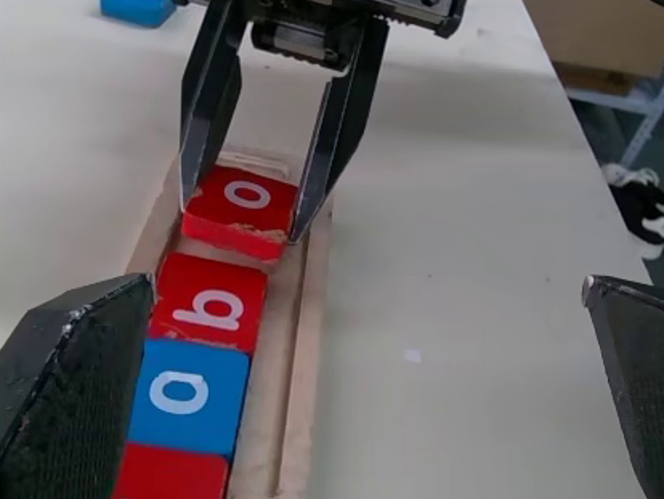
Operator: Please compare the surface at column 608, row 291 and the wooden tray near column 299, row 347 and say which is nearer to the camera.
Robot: surface at column 608, row 291
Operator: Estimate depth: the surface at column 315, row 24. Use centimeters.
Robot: 20.9
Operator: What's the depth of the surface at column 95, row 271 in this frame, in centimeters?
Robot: 19.0
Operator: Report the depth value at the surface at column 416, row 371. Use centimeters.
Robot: 19.2
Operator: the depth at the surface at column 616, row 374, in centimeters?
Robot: 9.1
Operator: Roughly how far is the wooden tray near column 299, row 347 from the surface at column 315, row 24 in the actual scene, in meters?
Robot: 0.106
